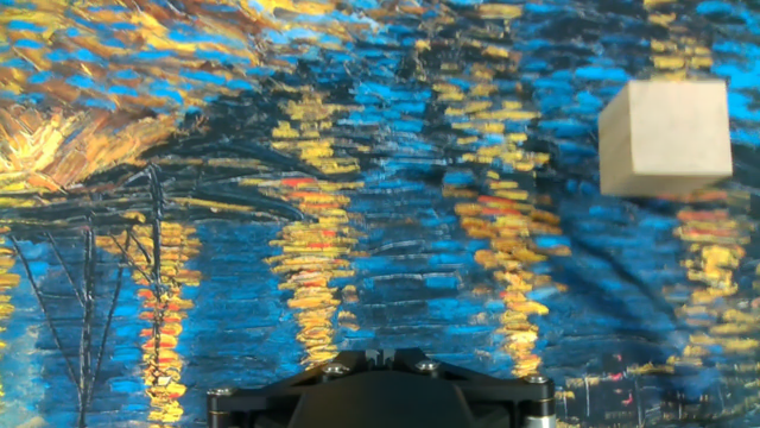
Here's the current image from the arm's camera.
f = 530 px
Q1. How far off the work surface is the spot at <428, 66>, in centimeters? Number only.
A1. 0.0

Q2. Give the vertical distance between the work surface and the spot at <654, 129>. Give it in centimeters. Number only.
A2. 5.9

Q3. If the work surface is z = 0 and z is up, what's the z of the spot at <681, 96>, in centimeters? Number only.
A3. 6.0

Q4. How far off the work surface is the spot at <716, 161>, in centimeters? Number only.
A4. 5.9

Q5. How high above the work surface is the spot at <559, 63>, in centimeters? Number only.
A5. 0.0

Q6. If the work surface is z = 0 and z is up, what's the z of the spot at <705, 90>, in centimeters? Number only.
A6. 6.0

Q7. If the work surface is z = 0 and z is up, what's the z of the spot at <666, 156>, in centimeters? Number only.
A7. 5.9

